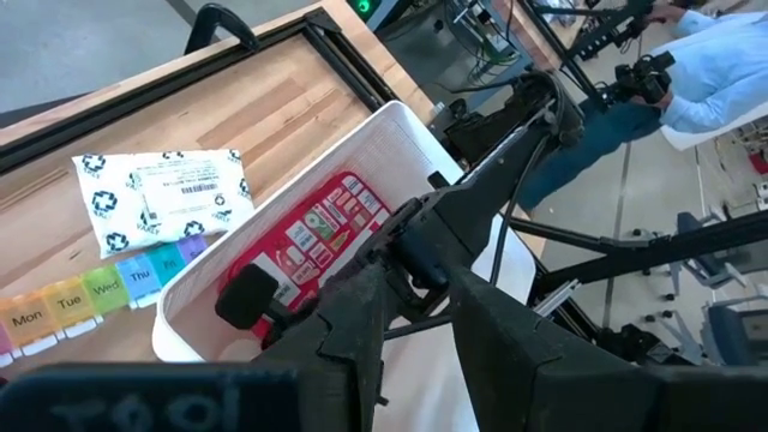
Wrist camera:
1. Can I get the width of the white printed packet near (161, 197), in mm? Roughly is fine.
106mm
2. Which object lies further away from the lens, the rainbow pill organizer near (49, 316) or the white printed packet near (161, 197)?
the white printed packet
